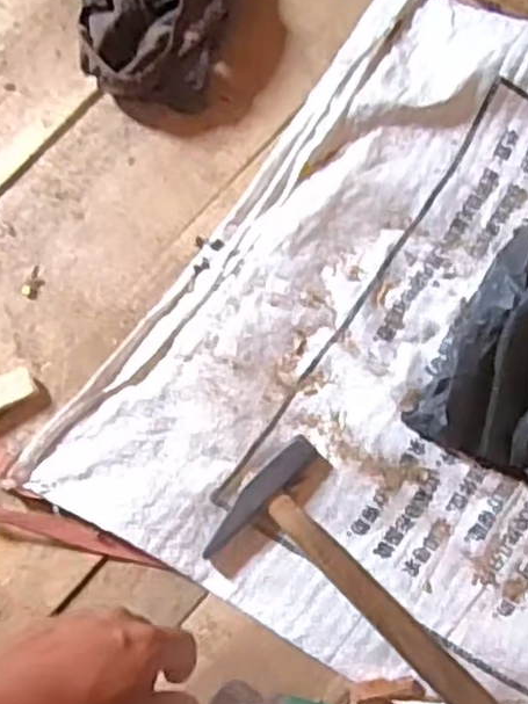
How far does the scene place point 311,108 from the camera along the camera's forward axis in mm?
704

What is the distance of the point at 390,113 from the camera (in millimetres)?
693

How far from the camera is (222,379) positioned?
24.86 inches

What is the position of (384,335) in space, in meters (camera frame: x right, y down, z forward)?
(0.102, -0.011, 0.646)

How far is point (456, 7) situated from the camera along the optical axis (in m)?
0.714

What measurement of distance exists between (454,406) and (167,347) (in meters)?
0.231

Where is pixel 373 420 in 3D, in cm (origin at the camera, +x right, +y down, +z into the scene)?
(8.9, 5.7, 61.9)

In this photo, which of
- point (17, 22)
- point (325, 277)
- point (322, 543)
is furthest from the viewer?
point (17, 22)

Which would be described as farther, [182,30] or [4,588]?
[182,30]

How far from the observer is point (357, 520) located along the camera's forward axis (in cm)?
59.9

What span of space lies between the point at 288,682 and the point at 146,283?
0.342 metres

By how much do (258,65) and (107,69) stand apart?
0.123 m

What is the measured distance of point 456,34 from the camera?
0.700m

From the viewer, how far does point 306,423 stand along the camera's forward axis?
24.89 inches

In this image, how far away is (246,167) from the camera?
27.65 inches

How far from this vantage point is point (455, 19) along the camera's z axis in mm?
708

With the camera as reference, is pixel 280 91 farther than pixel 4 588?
Yes

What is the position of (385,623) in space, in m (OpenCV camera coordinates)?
(0.093, 0.208, 0.567)

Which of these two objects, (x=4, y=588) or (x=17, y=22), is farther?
(x=17, y=22)

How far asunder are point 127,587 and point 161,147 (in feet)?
1.215

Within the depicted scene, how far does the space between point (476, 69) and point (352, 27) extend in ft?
0.391

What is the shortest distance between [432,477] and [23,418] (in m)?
0.328

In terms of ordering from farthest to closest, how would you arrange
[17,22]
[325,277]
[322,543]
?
[17,22], [325,277], [322,543]
